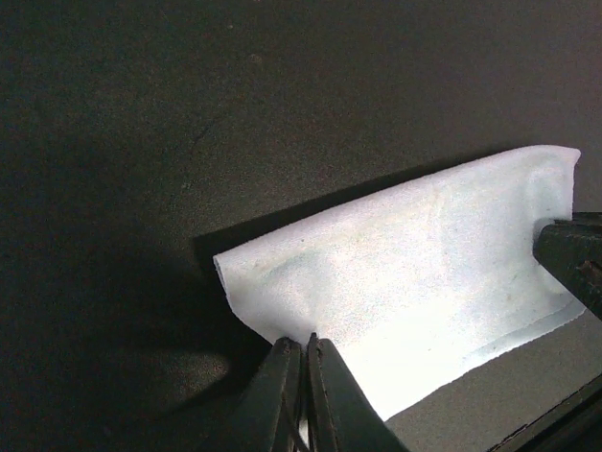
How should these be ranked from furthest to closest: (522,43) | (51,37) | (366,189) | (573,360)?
(573,360) > (522,43) > (366,189) > (51,37)

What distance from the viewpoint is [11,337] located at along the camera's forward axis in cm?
7.1

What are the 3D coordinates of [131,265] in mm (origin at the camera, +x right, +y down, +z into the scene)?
(-36, 8, 79)

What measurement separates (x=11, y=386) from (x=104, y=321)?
0.064 feet

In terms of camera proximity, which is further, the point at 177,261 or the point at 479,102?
the point at 479,102

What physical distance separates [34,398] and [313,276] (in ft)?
0.209

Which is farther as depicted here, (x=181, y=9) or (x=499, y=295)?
(x=499, y=295)

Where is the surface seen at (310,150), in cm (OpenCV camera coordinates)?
(0.2, -1.9, 9.4)

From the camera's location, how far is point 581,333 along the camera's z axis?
0.535 ft

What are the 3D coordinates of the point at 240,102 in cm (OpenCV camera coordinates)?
(-1.4, -2.8, 8.4)

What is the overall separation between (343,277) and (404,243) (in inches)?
0.83

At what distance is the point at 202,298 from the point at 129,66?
0.051 metres

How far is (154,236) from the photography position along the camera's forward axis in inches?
3.15

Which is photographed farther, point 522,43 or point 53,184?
point 522,43

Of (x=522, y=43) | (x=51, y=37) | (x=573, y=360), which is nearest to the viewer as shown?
(x=51, y=37)

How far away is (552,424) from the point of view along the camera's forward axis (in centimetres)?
16.3

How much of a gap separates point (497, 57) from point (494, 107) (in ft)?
0.051

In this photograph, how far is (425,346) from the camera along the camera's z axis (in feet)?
0.382

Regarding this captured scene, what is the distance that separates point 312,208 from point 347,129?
2.3cm

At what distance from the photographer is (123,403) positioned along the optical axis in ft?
0.267

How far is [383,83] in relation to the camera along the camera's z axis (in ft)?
0.331

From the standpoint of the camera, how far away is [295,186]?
93 mm

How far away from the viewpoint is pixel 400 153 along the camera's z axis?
10.6 centimetres
